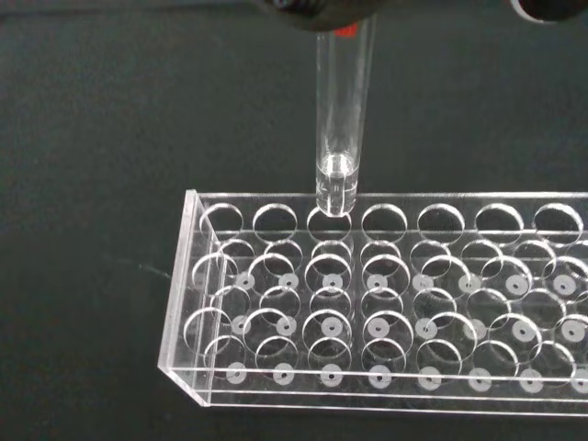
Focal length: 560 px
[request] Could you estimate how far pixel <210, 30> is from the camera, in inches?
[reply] 16.1 in.
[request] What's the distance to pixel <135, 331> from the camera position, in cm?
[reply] 30.2 cm.
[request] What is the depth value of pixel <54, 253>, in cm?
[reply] 32.9 cm.
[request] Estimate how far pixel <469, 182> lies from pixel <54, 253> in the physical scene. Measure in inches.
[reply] 9.7 in.
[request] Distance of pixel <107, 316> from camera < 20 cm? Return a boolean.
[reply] False
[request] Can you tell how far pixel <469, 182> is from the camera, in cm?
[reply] 33.4 cm.
